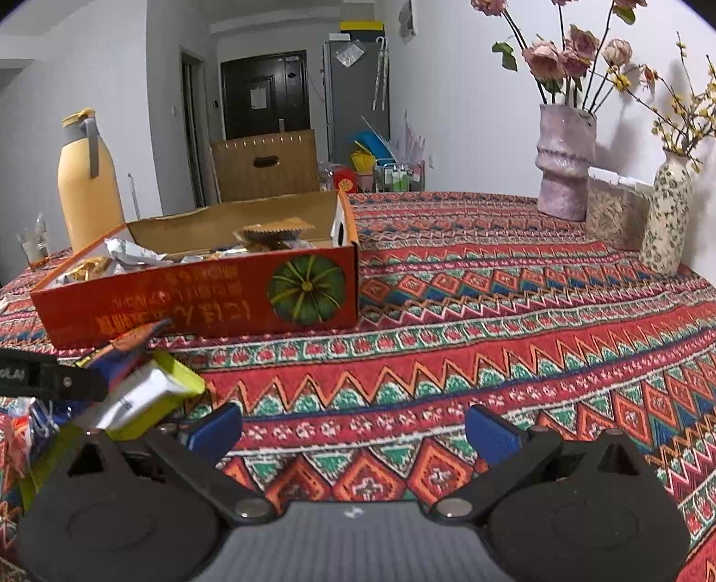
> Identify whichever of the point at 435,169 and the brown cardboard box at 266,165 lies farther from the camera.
In terms of distance to the camera, between the point at 435,169 and the brown cardboard box at 266,165 the larger belongs to the point at 435,169.
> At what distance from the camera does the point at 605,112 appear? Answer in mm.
Along the camera's viewing axis, the point at 605,112 is 534 millimeters out.
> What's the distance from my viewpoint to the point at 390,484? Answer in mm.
From the viewpoint of this photo, the point at 390,484 is 146 millimeters away.
